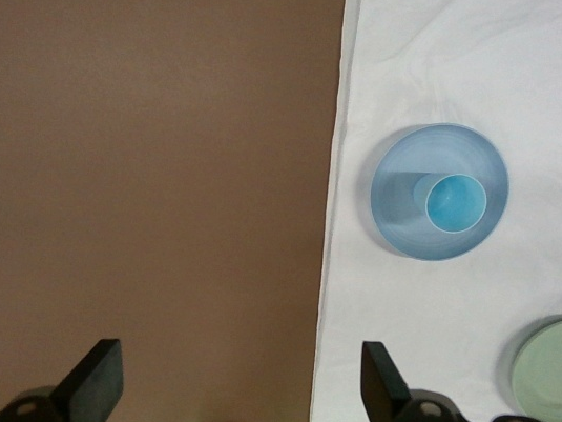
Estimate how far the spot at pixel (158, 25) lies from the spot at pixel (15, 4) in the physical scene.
~19.8 centimetres.

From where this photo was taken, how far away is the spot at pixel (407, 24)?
~55.4 centimetres.

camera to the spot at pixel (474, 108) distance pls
~58.0 centimetres.

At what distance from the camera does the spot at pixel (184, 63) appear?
~56.2 centimetres.

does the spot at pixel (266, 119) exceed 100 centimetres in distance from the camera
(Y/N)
N.

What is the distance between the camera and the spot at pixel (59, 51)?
~55.4 centimetres.

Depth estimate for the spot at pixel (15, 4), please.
~54.1 centimetres.

